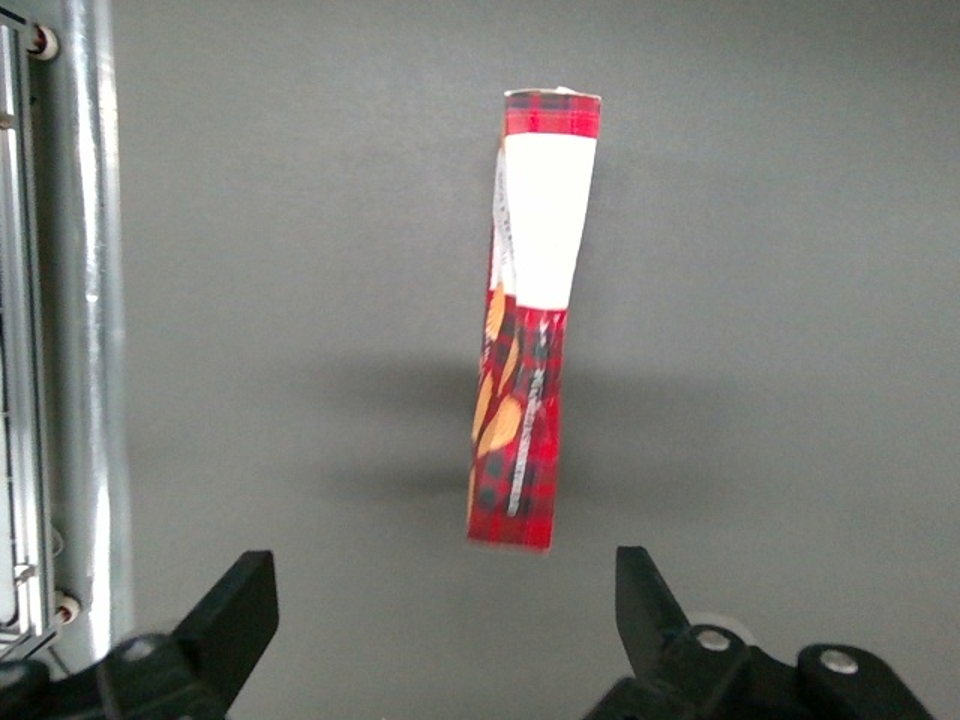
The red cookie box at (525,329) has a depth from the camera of 27 cm.
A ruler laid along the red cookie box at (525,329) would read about 21 cm.
